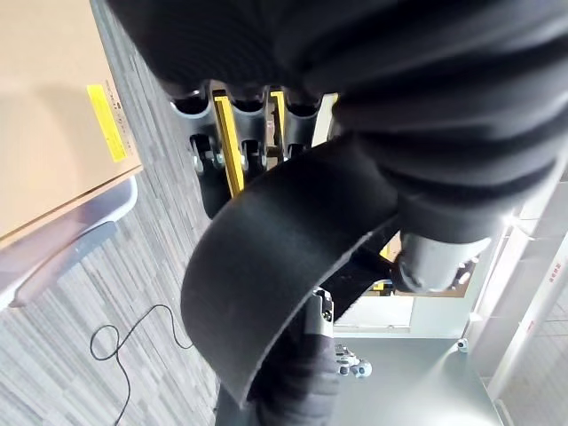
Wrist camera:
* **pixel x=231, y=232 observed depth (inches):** 4
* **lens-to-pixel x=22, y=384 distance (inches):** 29
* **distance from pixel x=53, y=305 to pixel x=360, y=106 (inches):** 43
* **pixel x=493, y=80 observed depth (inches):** 2
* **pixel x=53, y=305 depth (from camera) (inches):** 33
